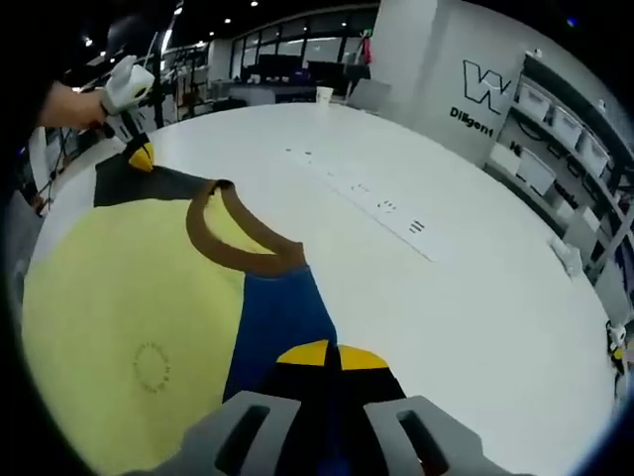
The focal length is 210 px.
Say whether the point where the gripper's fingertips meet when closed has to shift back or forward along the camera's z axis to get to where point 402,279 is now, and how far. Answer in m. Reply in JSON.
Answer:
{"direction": "forward", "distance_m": 0.043}

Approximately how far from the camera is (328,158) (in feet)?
1.03

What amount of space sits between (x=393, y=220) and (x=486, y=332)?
0.16 m

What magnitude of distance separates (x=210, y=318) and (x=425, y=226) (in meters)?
0.23

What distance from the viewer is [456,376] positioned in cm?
11.4

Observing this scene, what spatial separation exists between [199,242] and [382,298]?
0.514 ft

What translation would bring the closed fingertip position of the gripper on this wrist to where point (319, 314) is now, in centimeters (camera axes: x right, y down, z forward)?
(-1.7, -1.2, 0.4)

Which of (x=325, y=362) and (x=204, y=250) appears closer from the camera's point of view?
(x=325, y=362)

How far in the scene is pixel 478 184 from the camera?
418 mm

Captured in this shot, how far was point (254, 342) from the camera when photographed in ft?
0.36

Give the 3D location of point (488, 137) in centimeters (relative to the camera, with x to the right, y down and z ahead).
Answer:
(165.2, -114.7, 146.3)

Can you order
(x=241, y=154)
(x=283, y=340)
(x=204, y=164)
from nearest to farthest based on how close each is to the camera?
(x=283, y=340) < (x=204, y=164) < (x=241, y=154)

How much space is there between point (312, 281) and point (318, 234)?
0.05m

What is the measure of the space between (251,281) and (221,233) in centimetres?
5.8

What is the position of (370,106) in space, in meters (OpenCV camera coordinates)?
(0.445, -1.489, 1.808)

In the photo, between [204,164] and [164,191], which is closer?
[164,191]

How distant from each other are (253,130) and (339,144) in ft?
0.63

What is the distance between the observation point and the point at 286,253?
0.16 metres

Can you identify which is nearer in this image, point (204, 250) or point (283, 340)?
point (283, 340)

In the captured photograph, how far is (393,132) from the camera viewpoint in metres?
0.57

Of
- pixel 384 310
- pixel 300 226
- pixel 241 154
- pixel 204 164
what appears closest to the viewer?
pixel 384 310

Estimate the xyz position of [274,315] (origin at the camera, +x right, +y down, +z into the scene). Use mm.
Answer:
(-34, 42, 125)

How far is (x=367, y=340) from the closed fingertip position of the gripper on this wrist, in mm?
16

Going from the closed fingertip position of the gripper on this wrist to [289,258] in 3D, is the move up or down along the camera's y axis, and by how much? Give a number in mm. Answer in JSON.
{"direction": "up", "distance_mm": 48}

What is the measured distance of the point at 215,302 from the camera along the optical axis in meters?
0.12

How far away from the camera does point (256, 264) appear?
5.90 inches

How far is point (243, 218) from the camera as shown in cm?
18.2
